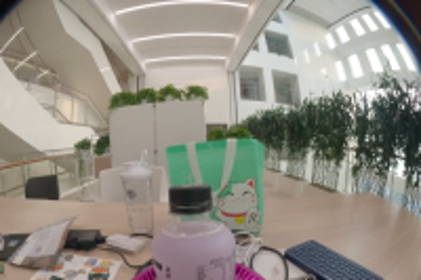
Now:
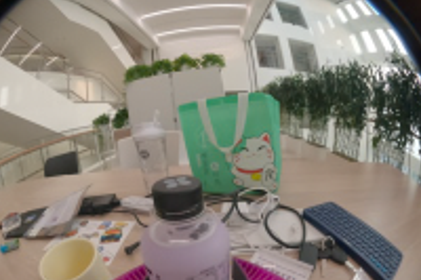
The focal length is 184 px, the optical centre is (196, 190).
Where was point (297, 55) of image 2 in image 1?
[279, 87]
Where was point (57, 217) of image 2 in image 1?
[42, 248]
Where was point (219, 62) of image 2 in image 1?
[203, 94]
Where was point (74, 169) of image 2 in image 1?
[55, 195]
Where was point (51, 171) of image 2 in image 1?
[32, 193]
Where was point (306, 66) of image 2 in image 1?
[287, 97]
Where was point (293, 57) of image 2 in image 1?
[275, 89]
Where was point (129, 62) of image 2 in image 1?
[115, 86]
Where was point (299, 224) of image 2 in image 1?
[282, 264]
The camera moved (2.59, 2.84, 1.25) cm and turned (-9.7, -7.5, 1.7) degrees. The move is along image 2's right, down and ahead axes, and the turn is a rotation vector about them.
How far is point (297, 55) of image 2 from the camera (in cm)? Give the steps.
In image 1: (279, 87)
Lens distortion: too large to triangulate
Depth by eye ~ 423.8 cm
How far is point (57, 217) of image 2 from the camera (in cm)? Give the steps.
In image 1: (42, 248)
Lens distortion: too large to triangulate
Depth by eye ~ 40.8 cm
